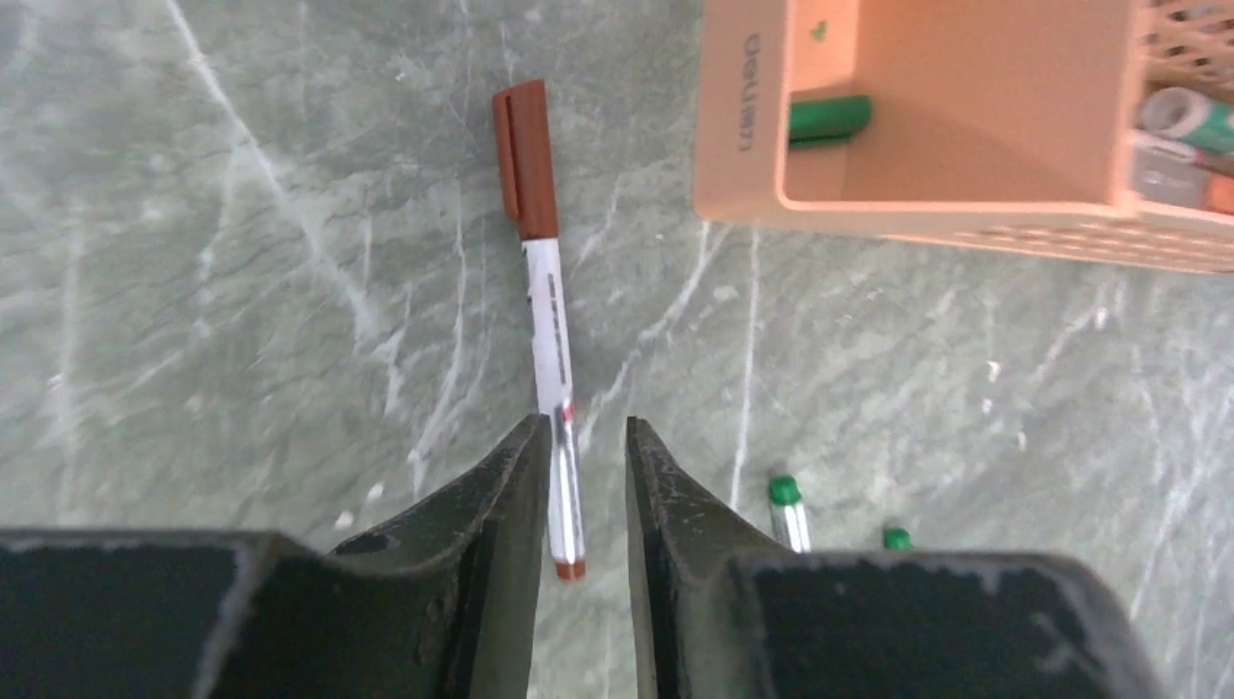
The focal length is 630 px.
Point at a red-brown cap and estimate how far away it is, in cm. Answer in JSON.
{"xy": [520, 102], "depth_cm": 16.3}
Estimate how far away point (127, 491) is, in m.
0.14
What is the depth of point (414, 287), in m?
0.17
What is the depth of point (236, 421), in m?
0.15
